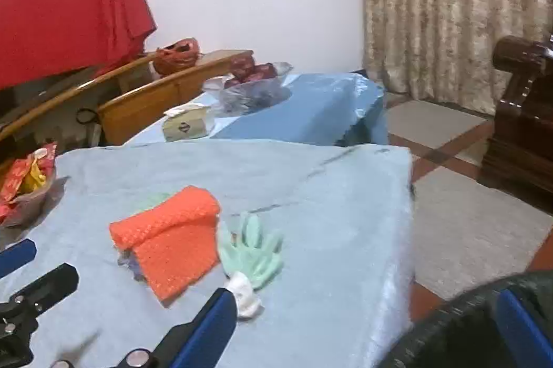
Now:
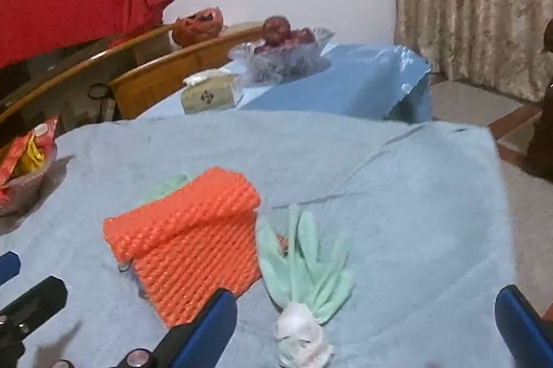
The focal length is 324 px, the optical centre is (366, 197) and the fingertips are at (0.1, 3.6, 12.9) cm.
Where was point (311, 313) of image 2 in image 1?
[248, 279]
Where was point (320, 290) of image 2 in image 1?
[256, 265]
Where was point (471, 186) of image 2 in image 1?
[376, 194]
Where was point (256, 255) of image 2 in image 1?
[216, 245]
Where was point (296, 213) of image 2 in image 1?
[245, 217]
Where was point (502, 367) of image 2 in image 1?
[368, 314]
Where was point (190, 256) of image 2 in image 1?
[172, 246]
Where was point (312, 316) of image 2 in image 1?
[248, 282]
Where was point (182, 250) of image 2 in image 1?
[166, 241]
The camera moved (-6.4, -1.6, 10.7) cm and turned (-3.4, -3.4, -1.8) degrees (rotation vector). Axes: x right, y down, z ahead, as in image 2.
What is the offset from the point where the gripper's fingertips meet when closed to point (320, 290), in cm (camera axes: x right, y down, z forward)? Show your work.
In image 1: (256, 265)
Lens distortion: too large to triangulate
Depth ≈ 23.5 cm
Right of the camera ≈ -3.4 cm
Down from the camera ≈ 7.0 cm
From the fingertips = (right, down, depth) - fingertips = (-3.4, 7.0, 23.5) - (0.1, 3.6, 12.9) = (-3.5, 3.4, 10.6) cm
Between the fingers? no
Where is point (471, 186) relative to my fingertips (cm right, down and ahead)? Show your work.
In image 1: (376, 194)
Lens distortion: small
Without the rotation = (376, 194) rotated by (3.4, 3.4, 1.8) degrees = (396, 175)
Disparity in x = 396 - 471 = -75 px
Pixels from centre = 396 - 366 = 30 px
Depth = (focal length * move right - pixels from centre * move ahead) / disparity = (324 * (-6.4) - 30 * 10.7) / (-75) = (-2073.6 - 321) / (-75) = -2394.6 / (-75) = 31.9 cm
Right of the camera ≈ 10.7 cm
Down from the camera ≈ -1.1 cm
From the fingertips = (right, down, depth) - fingertips = (10.7, -1.1, 31.9) - (0.1, 3.6, 12.9) = (10.6, -4.7, 19.0) cm
Between the fingers? no
